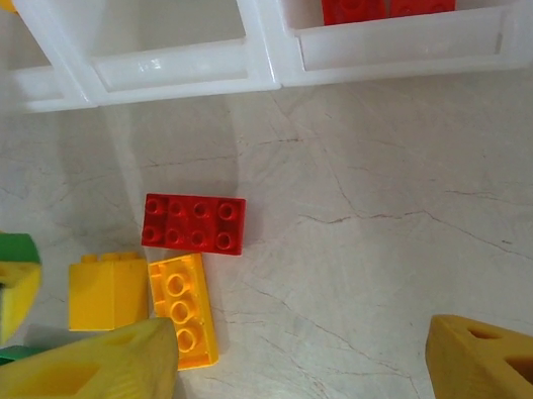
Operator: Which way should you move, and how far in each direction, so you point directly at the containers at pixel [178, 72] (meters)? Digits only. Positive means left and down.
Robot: [0.066, -0.034]
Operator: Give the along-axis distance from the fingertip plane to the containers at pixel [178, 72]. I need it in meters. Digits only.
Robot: 0.156
